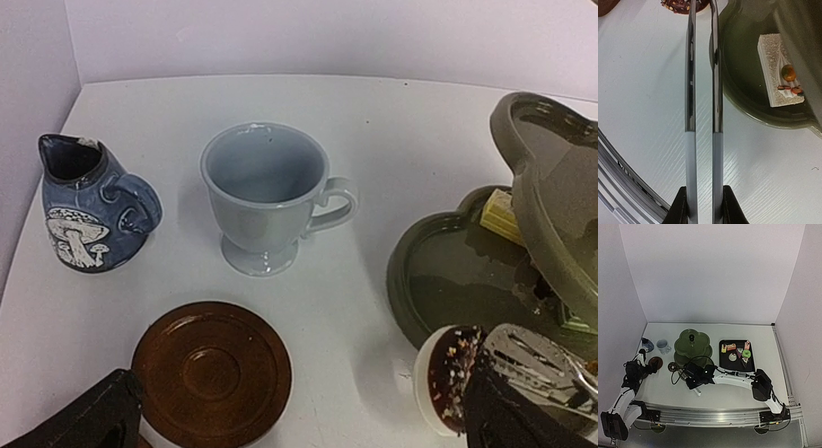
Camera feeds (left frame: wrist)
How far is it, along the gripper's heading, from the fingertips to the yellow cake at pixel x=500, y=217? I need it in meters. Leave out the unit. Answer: 0.242
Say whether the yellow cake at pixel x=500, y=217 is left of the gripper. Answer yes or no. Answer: No
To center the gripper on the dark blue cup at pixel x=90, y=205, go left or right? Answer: left
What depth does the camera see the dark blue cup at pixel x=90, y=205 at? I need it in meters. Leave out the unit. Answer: 0.249
